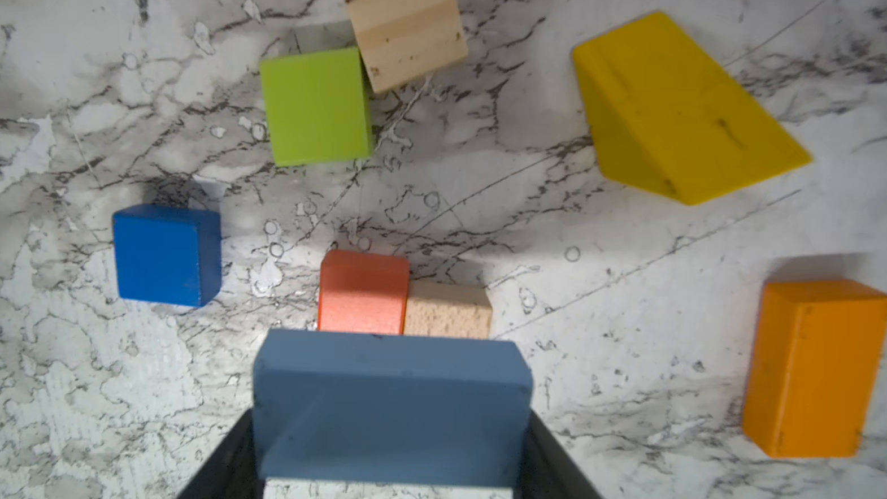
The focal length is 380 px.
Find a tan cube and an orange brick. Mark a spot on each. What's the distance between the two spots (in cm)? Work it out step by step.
Tan cube: at (401, 3), depth ≈ 10.6 cm
Orange brick: at (822, 325), depth ≈ 12.2 cm
Difference in the image plane ≈ 16.3 cm
Depth difference = 12.2 − 10.6 = 1.6 cm
Distance = √(difference in the image plane² + depth difference²) = √(16.3² + 1.6²) = 16.4 cm
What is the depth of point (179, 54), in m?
0.127
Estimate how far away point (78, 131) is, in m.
0.135
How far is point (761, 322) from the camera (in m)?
0.135
